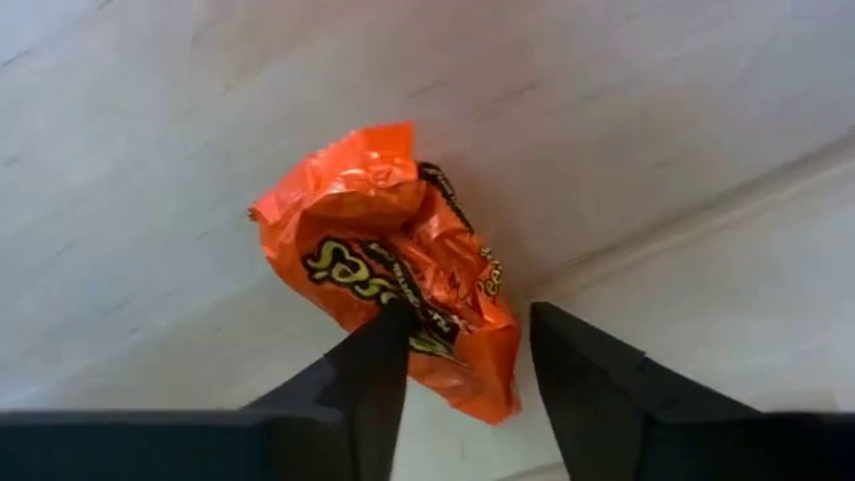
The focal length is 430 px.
Edge to edge, the orange wrapper spans 39 mm.
Judging from the image, the orange wrapper is about 75 mm long.
As far as I can tell, the orange wrapper is 95 mm from the camera.
